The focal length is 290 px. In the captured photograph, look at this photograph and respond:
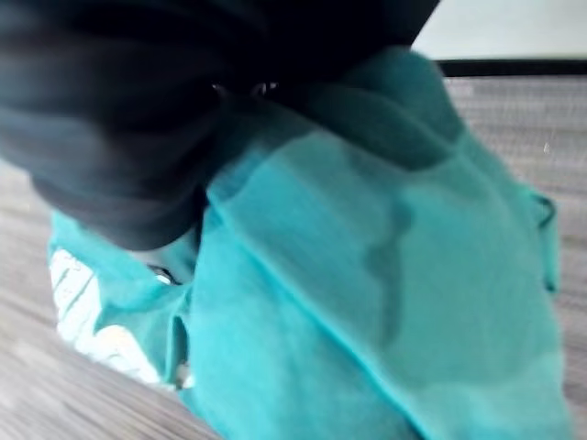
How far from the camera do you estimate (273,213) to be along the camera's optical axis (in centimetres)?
7.2

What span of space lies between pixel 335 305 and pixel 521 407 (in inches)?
2.08

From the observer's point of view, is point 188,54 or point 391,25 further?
point 391,25

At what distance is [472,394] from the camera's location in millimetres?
68

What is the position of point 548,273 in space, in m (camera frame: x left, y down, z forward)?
(-0.104, 0.015, 0.114)

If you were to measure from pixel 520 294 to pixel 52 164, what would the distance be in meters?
0.117

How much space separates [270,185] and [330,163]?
16 millimetres

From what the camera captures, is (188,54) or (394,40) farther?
(394,40)

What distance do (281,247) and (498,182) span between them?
6.5cm

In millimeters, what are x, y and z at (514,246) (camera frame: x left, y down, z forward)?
(-60, 3, 76)

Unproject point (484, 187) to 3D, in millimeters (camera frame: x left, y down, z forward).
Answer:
(-52, -13, 76)

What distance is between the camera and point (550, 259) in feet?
0.373

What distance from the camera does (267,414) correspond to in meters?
0.069

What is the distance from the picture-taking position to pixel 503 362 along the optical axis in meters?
0.072

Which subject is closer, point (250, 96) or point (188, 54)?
point (188, 54)

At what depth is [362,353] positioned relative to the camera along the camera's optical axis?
0.064 meters

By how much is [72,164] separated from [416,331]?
0.280ft

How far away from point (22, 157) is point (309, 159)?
0.064 metres

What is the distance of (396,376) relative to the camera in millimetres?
64

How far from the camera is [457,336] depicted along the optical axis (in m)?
0.071

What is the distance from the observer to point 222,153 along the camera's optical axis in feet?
0.251
